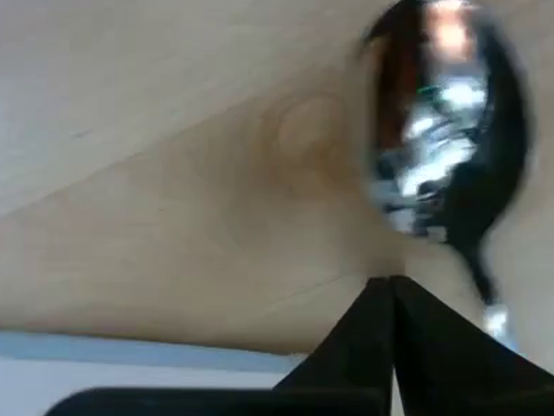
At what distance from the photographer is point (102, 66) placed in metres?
0.089

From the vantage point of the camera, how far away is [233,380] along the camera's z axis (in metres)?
0.110

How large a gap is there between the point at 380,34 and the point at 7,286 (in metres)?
0.100

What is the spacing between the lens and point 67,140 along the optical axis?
0.314 ft

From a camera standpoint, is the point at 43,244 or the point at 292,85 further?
the point at 43,244

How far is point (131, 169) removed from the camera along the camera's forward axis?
9.7cm

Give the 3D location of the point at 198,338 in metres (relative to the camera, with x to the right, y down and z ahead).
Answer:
(-0.019, 0.032, 0.114)

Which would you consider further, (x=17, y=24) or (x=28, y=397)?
(x=28, y=397)

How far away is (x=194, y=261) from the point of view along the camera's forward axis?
104mm

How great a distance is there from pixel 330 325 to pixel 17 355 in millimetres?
74

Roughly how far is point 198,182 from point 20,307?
0.057m

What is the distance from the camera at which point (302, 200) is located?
0.097m

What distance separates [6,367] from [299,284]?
0.233ft

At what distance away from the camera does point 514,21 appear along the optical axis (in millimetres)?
78

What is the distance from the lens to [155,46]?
8.6cm

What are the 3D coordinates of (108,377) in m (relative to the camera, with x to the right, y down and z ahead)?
(-0.039, 0.040, 0.112)

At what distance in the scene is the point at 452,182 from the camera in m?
0.085

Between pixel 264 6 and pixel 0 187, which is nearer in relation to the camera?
pixel 264 6

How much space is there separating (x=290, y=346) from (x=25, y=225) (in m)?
0.066

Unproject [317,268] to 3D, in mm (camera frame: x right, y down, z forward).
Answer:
(9, 14, 102)

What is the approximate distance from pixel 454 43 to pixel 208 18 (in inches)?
1.74
